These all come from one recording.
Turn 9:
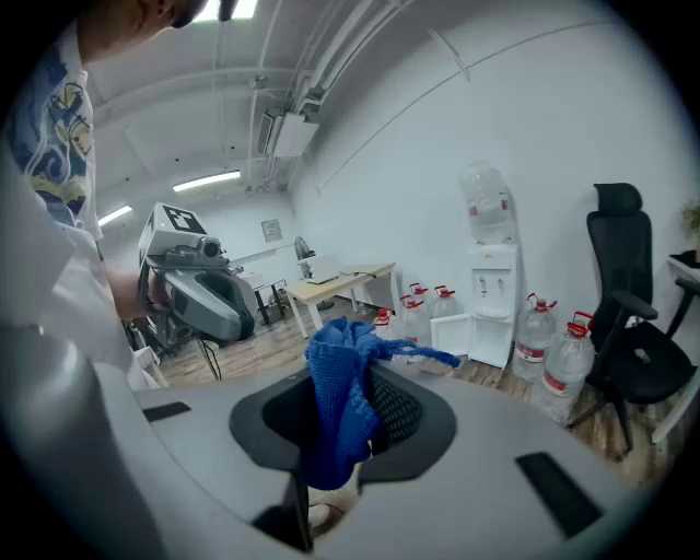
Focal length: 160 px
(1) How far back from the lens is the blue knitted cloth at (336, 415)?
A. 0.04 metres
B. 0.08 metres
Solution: B.
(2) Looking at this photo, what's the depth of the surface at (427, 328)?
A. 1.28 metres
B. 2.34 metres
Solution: A.
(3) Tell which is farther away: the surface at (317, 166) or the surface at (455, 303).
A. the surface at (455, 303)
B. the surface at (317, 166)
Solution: B.
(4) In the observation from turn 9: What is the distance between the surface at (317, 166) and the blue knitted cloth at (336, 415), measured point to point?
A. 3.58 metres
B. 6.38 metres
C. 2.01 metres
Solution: A.
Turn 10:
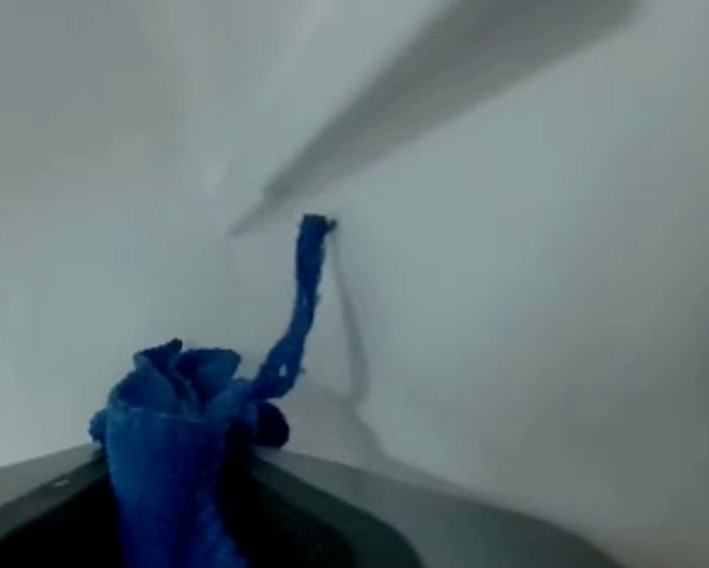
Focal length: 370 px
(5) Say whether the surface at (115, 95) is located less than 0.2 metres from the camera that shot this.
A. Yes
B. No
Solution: A.
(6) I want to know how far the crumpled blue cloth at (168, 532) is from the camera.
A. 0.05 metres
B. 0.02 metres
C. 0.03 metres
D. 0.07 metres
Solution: D.
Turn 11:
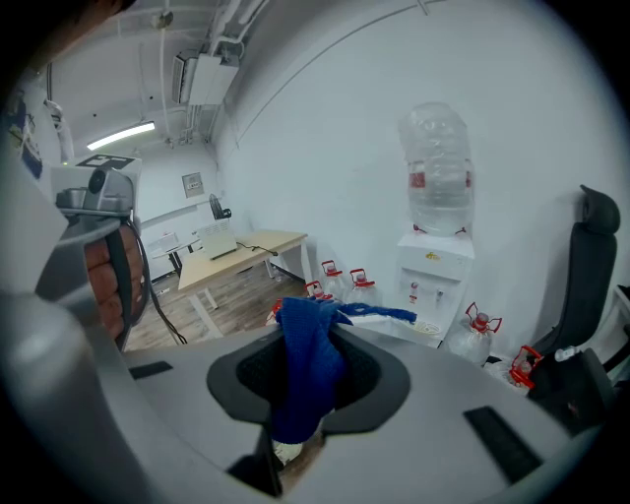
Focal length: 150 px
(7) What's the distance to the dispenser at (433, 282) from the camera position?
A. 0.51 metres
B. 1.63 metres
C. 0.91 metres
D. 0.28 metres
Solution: A.
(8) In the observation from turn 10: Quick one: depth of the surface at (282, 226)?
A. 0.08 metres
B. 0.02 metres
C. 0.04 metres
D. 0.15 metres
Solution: D.
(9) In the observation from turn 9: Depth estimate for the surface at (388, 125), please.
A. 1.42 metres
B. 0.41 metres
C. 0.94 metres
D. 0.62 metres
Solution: A.
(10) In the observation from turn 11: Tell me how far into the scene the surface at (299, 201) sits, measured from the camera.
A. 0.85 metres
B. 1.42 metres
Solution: B.
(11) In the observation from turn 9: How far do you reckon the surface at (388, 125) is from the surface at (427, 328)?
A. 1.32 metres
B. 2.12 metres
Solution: B.
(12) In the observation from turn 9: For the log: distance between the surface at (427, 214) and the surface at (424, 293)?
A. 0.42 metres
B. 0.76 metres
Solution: B.
